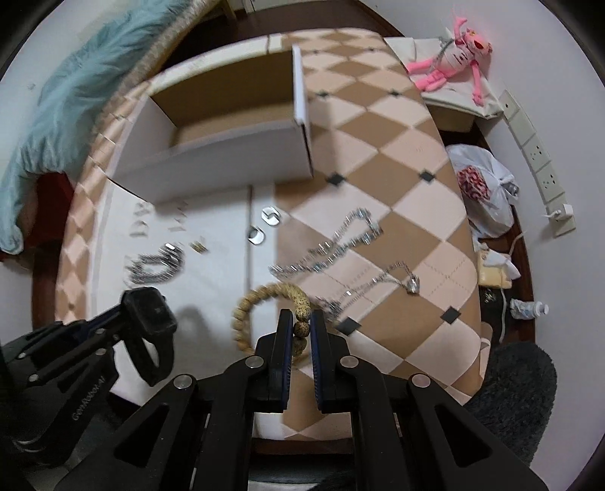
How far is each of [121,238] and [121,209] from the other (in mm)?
43

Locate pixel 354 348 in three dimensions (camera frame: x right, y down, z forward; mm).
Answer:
(40, 68, 161)

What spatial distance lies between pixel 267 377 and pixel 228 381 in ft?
0.05

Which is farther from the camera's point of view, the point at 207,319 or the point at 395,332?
the point at 207,319

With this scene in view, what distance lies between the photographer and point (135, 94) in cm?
30.7

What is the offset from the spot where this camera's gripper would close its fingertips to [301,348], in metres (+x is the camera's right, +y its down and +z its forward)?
(0.000, 0.021, 0.008)

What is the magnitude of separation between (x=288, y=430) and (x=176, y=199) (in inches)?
9.55

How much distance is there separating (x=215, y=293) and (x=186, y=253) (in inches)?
1.94

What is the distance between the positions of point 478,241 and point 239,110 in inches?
27.46

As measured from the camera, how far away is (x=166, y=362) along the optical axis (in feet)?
0.44

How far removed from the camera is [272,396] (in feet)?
0.22

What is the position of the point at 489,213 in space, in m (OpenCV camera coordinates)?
(0.499, -0.115, 0.459)

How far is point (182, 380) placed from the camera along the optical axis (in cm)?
6.4

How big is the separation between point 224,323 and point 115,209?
8.74 inches

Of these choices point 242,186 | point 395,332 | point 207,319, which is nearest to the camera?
point 395,332

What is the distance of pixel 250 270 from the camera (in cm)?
18.5

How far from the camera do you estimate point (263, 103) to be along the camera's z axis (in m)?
0.22

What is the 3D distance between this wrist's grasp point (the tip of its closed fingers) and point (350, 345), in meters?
0.06

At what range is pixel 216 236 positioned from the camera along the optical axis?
0.20 meters

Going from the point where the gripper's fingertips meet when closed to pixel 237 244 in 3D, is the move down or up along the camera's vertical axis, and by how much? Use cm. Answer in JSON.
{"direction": "up", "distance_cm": 4.7}

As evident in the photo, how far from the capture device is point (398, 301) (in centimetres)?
16.3

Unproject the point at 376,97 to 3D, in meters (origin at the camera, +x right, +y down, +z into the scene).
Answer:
(0.085, -0.179, 0.208)

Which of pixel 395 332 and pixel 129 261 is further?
pixel 129 261

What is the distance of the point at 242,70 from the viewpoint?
178mm

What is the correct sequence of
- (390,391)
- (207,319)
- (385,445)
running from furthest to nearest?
(207,319) → (390,391) → (385,445)

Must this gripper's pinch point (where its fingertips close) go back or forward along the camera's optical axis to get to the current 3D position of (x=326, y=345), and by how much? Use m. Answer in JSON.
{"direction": "back", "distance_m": 0.039}

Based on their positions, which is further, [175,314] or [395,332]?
[175,314]
